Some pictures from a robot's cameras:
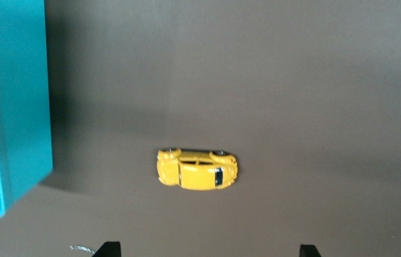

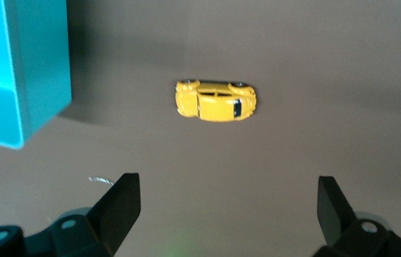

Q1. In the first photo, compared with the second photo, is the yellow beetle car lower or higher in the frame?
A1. Lower.

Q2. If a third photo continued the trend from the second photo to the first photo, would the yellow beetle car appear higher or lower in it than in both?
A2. Lower.

